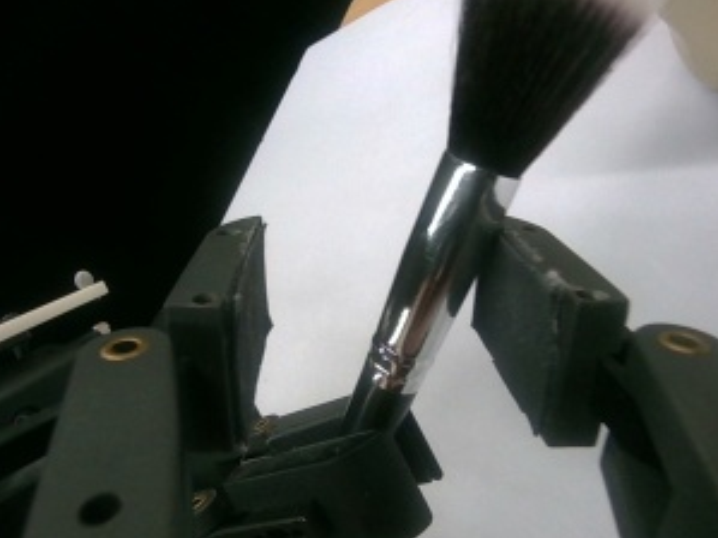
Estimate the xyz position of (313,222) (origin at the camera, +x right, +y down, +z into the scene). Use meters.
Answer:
(-0.034, -0.034, 0.382)

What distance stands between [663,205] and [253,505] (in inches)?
7.20

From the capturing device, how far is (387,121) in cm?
37.8

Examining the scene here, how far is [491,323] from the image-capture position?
0.094 meters

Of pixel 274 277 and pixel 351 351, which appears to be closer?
pixel 351 351

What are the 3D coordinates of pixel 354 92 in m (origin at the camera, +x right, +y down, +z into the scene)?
(-0.004, -0.147, 0.434)

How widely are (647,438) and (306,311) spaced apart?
0.278 meters

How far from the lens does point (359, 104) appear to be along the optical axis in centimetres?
42.0

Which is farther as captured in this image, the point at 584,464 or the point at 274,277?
the point at 274,277

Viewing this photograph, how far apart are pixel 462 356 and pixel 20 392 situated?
17.0 cm

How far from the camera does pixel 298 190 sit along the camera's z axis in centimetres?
42.0

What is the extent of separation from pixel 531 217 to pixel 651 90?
0.239 ft

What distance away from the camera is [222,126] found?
1.001m

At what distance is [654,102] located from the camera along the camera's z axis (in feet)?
0.749

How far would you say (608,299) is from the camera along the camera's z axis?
72 mm

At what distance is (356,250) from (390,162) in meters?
0.067

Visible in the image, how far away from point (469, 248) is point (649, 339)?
0.090 ft

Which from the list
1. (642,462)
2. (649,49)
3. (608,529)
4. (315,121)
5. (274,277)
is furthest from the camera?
(315,121)

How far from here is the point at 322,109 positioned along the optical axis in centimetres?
45.9

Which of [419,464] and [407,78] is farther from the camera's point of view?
[407,78]

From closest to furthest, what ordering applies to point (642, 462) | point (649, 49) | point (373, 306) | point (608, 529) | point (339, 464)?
point (642, 462)
point (339, 464)
point (608, 529)
point (649, 49)
point (373, 306)

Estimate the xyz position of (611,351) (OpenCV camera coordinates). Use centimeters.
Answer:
(3.5, 1.1, 7.4)

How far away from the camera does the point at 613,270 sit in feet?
0.673
